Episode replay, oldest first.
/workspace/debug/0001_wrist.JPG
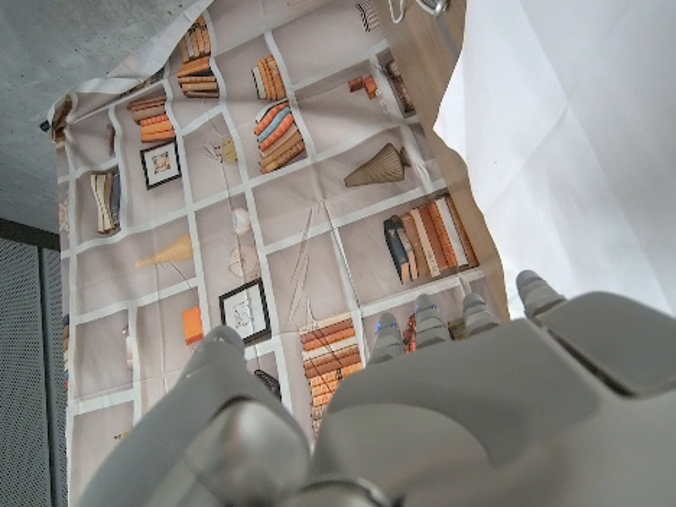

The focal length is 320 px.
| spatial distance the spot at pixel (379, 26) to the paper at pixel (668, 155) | 28 inches |
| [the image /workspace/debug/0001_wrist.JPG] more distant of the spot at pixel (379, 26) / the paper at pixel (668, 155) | the spot at pixel (379, 26) |
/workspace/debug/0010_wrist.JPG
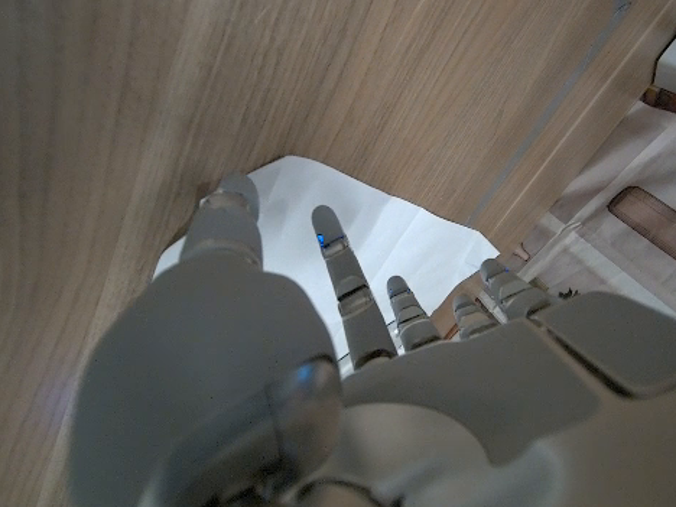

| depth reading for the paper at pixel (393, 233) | 13 inches |
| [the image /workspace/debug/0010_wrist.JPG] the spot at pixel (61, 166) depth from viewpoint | 6 inches |
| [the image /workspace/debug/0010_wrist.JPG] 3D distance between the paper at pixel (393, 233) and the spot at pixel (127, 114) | 9 inches |
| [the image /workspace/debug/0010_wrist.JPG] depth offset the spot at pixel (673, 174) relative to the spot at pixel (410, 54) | 9 inches |
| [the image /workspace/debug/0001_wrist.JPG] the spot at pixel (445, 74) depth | 16 inches |
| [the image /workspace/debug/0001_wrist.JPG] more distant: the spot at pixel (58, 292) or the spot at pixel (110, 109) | the spot at pixel (58, 292) |
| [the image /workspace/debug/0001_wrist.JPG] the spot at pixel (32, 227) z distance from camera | 59 inches |
